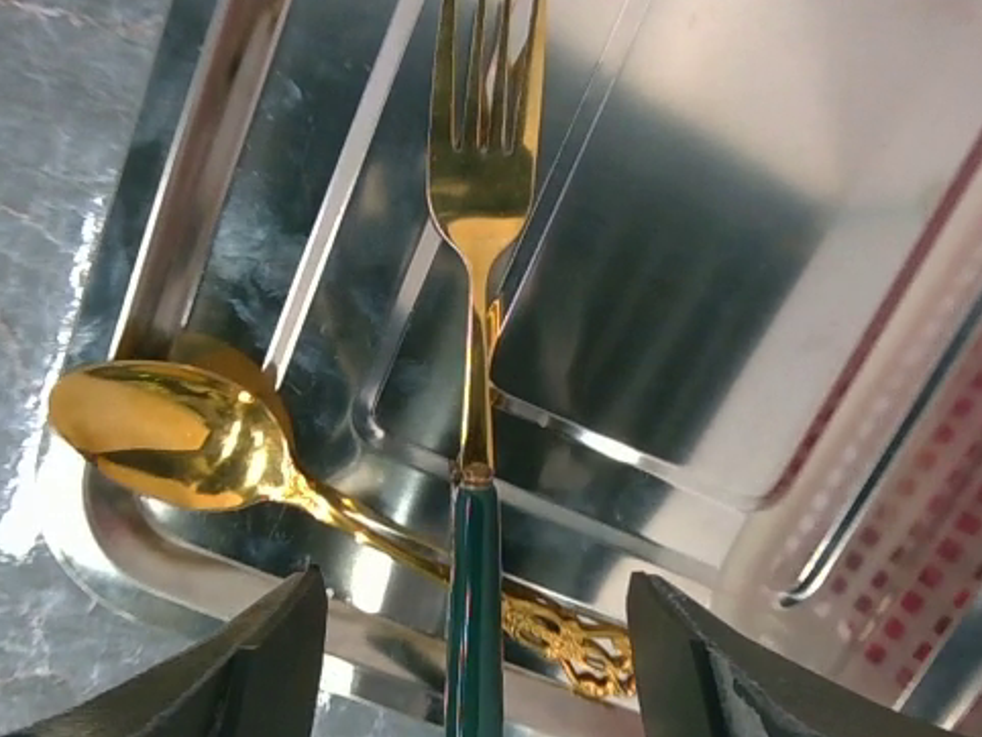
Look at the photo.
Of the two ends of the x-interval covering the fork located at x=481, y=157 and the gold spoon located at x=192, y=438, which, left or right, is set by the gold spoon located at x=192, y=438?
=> left
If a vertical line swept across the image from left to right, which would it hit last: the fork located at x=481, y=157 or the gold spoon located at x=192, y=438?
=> the fork
